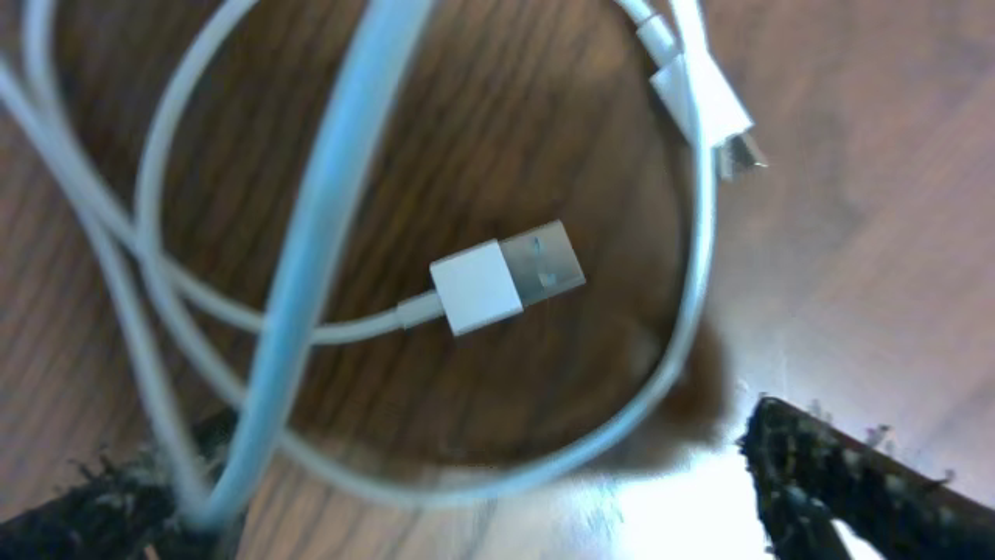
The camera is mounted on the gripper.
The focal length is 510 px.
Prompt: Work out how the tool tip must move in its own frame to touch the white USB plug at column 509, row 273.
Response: right 3 millimetres, up 33 millimetres, forward 14 millimetres

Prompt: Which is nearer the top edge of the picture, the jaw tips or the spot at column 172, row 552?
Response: the jaw tips

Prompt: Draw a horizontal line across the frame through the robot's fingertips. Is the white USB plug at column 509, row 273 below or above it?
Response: above

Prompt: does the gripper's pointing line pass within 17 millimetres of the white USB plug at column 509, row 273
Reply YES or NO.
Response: NO

